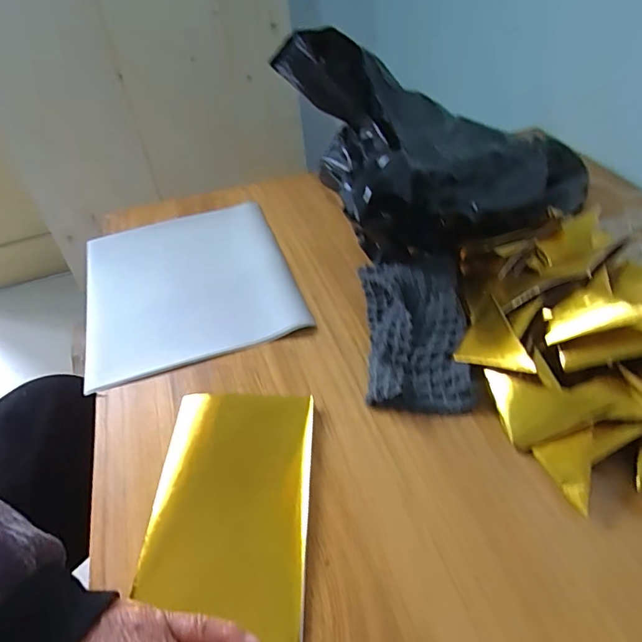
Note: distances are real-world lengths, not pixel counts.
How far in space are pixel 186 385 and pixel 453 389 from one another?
22.7cm

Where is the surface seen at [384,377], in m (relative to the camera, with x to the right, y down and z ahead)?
(0.052, 0.046, 0.374)

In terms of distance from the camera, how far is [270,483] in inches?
13.18

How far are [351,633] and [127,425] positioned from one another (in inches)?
9.01

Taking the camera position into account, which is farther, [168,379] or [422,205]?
[422,205]

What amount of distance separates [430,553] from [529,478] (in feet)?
0.304

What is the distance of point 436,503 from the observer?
323 millimetres

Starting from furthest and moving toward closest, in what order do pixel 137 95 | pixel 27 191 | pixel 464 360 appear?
pixel 27 191, pixel 137 95, pixel 464 360

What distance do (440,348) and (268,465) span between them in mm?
175

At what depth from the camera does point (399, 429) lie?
36.3 centimetres

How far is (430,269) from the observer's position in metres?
0.477

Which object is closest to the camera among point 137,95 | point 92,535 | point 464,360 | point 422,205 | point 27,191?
point 92,535

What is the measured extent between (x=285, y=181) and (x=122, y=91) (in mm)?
549

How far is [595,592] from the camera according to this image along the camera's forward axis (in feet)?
0.897

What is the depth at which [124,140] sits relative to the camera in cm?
104.8

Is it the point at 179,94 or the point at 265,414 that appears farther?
the point at 179,94

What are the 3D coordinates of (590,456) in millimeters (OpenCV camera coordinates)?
(186, 94, 318)

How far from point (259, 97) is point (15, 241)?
69.6 centimetres

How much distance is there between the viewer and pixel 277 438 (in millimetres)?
349

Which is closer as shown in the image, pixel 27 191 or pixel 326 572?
pixel 326 572

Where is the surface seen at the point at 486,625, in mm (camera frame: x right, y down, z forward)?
(95, 175, 266)

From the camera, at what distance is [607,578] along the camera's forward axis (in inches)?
10.98

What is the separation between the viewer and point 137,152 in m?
1.077
